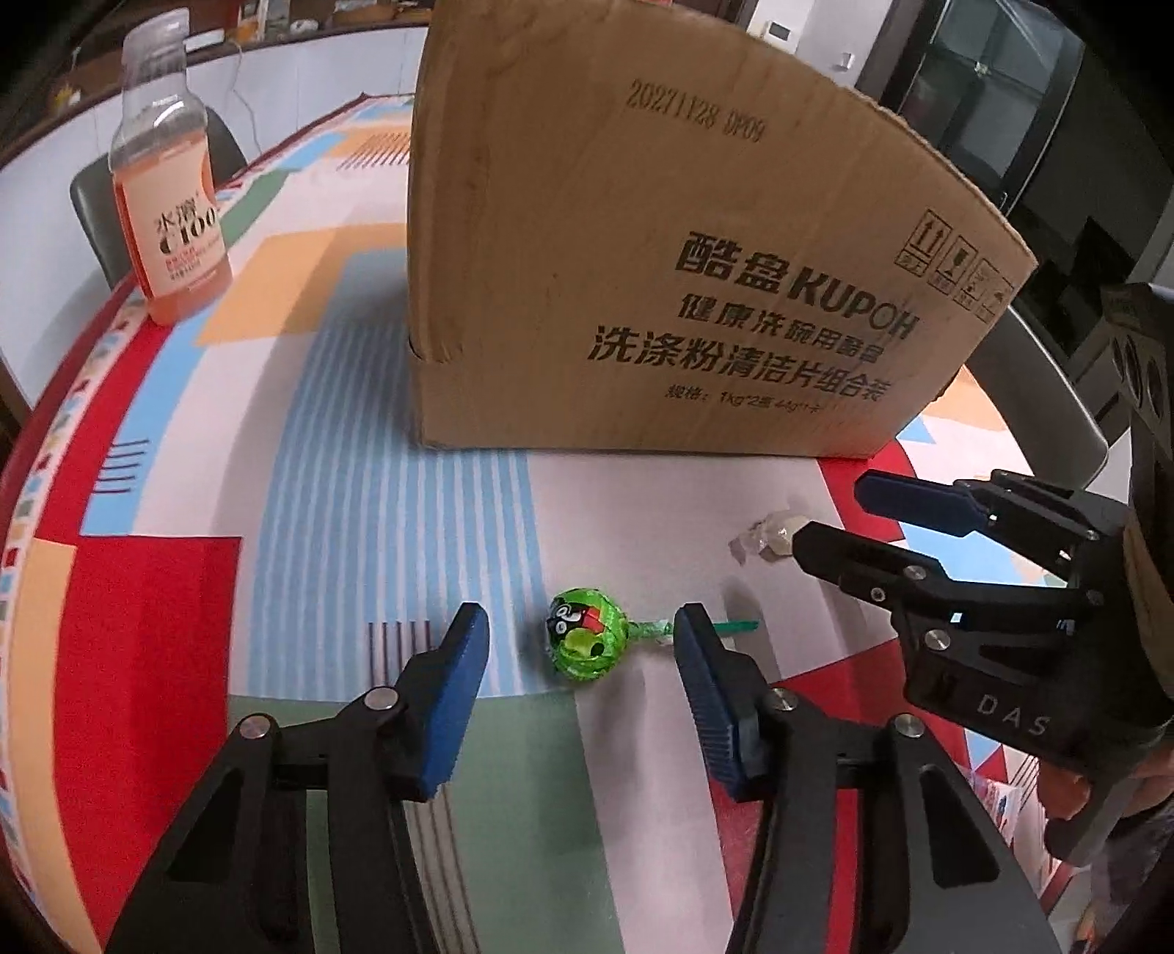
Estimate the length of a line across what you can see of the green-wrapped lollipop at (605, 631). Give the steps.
Actual span ≈ 2.3 cm
Edge pixels: (585, 680), (617, 604)
Span in the image = √((617 - 585)² + (680 - 604)²) = 82 px
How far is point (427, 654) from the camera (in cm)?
9.1
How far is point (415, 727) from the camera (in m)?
0.070
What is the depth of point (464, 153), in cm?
7.1
